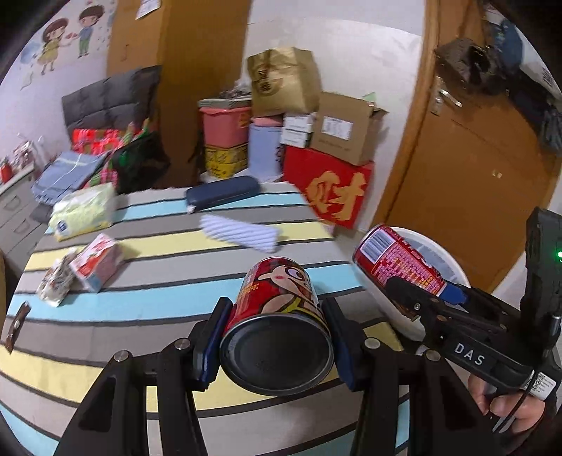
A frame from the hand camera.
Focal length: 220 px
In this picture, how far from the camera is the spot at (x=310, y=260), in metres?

0.295

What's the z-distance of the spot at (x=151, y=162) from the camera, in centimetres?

73.9

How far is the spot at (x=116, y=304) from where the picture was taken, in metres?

0.195

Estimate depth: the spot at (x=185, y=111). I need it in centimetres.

80.7

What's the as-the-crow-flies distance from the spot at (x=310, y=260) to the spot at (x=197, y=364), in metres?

0.241

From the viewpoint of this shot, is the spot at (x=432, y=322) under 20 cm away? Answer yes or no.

Yes.

